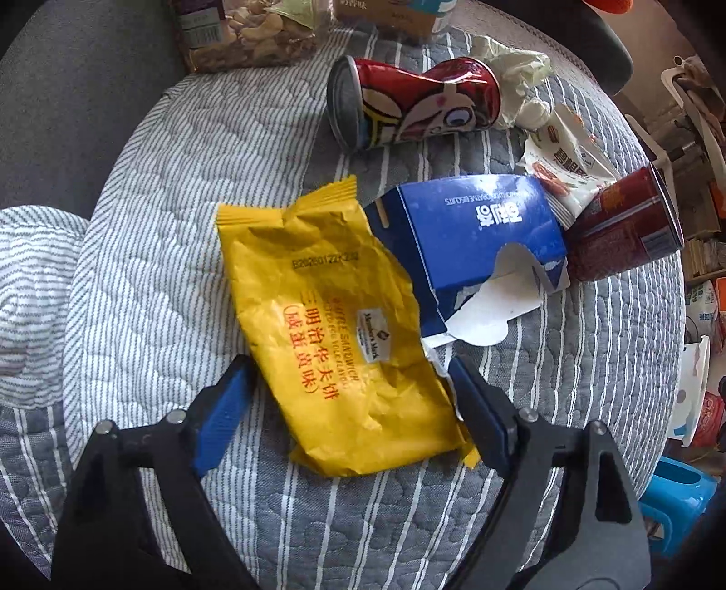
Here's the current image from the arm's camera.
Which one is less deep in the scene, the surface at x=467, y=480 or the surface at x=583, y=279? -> the surface at x=467, y=480
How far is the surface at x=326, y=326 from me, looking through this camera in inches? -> ~3.9 inches
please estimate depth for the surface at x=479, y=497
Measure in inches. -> ~4.4 inches
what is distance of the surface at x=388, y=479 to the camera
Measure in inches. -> ~4.4 inches
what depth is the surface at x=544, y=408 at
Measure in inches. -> ~4.9 inches
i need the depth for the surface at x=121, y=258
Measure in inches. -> ~4.2 inches
